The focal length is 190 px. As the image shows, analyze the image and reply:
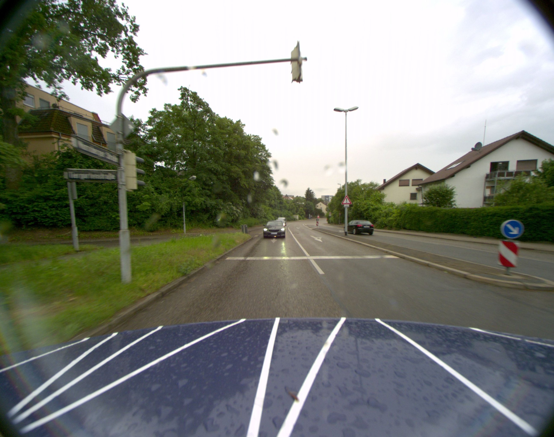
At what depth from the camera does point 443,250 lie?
9971 mm

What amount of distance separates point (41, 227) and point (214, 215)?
14.1 m

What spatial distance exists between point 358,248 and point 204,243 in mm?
8277

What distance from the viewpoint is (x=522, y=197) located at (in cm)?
1358

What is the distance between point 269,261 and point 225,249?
260cm

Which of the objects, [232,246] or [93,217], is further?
[93,217]

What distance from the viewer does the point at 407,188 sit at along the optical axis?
137 feet

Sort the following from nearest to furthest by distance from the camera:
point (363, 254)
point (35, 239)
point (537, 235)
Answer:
1. point (363, 254)
2. point (537, 235)
3. point (35, 239)

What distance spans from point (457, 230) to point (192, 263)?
66.1 feet

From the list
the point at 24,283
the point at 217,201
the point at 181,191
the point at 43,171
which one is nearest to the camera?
the point at 24,283

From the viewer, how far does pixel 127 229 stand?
1694 centimetres

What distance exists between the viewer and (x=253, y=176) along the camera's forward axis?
3025 centimetres

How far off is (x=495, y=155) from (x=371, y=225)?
22934mm

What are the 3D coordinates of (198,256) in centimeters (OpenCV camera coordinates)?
(-283, 129, 693)

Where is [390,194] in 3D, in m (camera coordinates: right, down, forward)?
(24.66, -5.70, 42.74)

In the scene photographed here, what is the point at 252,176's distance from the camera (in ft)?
99.2

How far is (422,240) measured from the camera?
1507 cm

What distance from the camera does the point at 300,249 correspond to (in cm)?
1079

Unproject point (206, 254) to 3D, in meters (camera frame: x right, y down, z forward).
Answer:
(-2.85, 1.32, 7.72)

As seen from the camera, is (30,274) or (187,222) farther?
(187,222)

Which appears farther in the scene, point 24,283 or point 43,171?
point 43,171

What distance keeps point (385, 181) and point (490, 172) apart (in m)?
22.4

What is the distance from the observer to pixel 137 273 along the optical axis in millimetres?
4744
